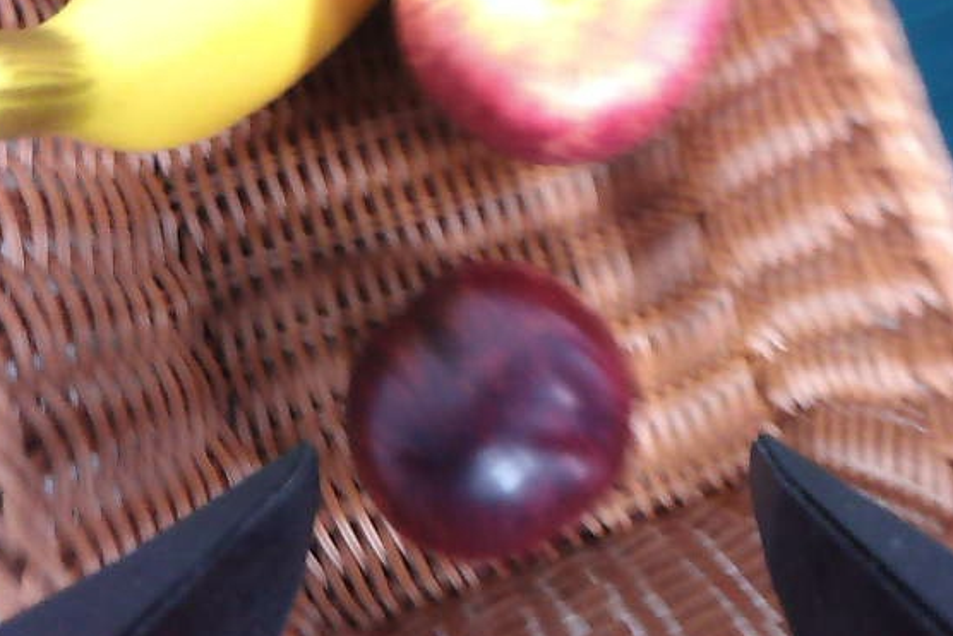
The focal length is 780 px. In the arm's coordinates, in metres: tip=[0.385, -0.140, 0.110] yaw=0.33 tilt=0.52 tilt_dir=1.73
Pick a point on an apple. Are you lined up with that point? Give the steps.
Apple: pixel (563, 2)
Where the gripper would land: (535, 456)
Error right in the image: about 0.005 m
Error up in the image: about 0.082 m
Image right, in the arm's axes = (cos(yaw), sin(yaw)) = (cos(0.33), sin(0.33)) = (0.946, 0.324)
Image up, in the arm's axes = (-sin(yaw), cos(yaw)) = (-0.324, 0.946)
Move = error right * image right + error up * image up = 0.005 * (0.946, 0.324) + 0.082 * (-0.324, 0.946) = (-0.022, 0.079) m
Goal = tip + move = (0.385, -0.140) + (-0.022, 0.079) = (0.363, -0.061) m
Length of the move = sqrt((-0.022)^2 + 0.079^2) = 0.082 m
Lined up (within 0.02 m)? 0.082 >= 0.02, so no
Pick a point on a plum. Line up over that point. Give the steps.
Plum: pixel (492, 408)
Where the gripper would land: (535, 456)
Error right in the image: about -0.008 m
Error up in the image: about 0.008 m
Image right, in the arm's axes = (cos(yaw), sin(yaw)) = (cos(0.33), sin(0.33)) = (0.946, 0.324)
Image up, in the arm's axes = (-sin(yaw), cos(yaw)) = (-0.324, 0.946)
Move = error right * image right + error up * image up = -0.008 * (0.946, 0.324) + 0.008 * (-0.324, 0.946) = (-0.010, 0.005) m
Goal = tip + move = (0.385, -0.140) + (-0.010, 0.005) = (0.375, -0.135) m
Length of the move = sqrt((-0.010)^2 + 0.005^2) = 0.011 m
Lined up before the move (within 0.02 m)? 0.011 < 0.02, so yes
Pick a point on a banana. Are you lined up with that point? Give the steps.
Banana: pixel (201, 18)
Where the gripper would land: (535, 456)
Error right in the image: about -0.062 m
Error up in the image: about 0.081 m
Image right, in the arm's axes = (cos(yaw), sin(yaw)) = (cos(0.33), sin(0.33)) = (0.946, 0.324)
Image up, in the arm's axes = (-sin(yaw), cos(yaw)) = (-0.324, 0.946)
Move = error right * image right + error up * image up = -0.062 * (0.946, 0.324) + 0.081 * (-0.324, 0.946) = (-0.085, 0.057) m
Goal = tip + move = (0.385, -0.140) + (-0.085, 0.057) = (0.300, -0.083) m
Length of the move = sqrt((-0.085)^2 + 0.057^2) = 0.102 m
Lined up (within 0.02 m)? 0.102 >= 0.02, so no
